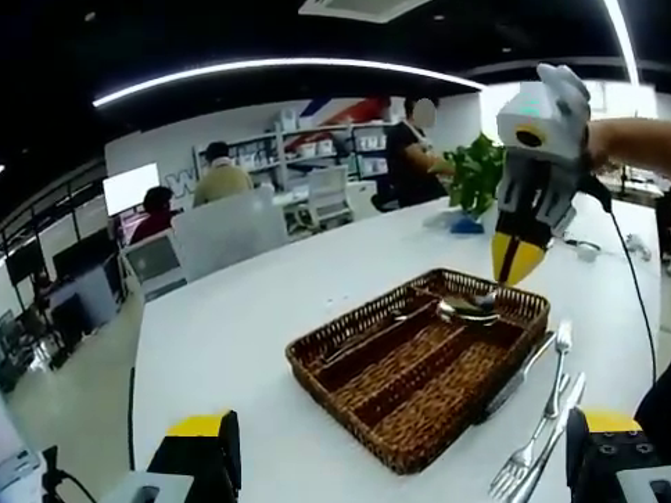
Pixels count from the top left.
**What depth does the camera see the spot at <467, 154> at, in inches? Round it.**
31 inches

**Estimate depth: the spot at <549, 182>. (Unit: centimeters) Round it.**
21 centimeters

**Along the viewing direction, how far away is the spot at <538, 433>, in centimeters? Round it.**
22 centimeters

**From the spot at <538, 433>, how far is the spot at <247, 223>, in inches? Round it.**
46 inches

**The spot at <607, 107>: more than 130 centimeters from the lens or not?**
yes

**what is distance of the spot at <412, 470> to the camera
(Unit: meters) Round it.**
0.22 meters

